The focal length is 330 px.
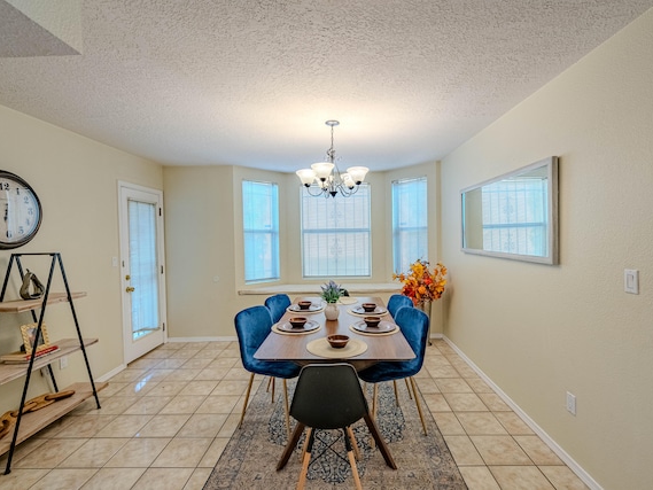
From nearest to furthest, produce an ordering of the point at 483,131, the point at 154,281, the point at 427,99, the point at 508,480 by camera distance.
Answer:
the point at 508,480, the point at 427,99, the point at 483,131, the point at 154,281

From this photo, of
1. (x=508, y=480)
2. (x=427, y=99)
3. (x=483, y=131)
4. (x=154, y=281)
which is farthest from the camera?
(x=154, y=281)

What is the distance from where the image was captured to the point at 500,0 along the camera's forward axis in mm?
1378

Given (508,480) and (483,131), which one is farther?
(483,131)

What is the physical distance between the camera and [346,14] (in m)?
1.47

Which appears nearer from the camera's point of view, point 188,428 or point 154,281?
point 188,428

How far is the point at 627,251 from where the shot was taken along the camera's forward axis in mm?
1571

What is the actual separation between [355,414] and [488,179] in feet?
7.78

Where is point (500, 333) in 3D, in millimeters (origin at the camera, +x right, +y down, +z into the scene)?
(1542, 779, 2850)

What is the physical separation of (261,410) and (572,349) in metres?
2.33

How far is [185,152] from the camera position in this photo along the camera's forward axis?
3.85m

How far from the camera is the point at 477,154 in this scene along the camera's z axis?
10.6 ft

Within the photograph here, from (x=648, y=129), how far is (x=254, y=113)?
95.1 inches

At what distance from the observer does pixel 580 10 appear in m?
1.44

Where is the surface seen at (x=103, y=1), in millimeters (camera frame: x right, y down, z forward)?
(-927, -1016, 1412)

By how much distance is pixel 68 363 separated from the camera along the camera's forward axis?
3.09 meters

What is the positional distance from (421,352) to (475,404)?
0.94 m

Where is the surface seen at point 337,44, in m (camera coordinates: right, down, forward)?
(0.06, -1.03, 1.69)

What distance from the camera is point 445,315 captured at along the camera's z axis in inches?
173

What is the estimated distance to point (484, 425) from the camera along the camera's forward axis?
2444 mm

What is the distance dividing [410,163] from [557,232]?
2.71m

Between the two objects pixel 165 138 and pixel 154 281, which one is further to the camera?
pixel 154 281

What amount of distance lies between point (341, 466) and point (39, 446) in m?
2.15
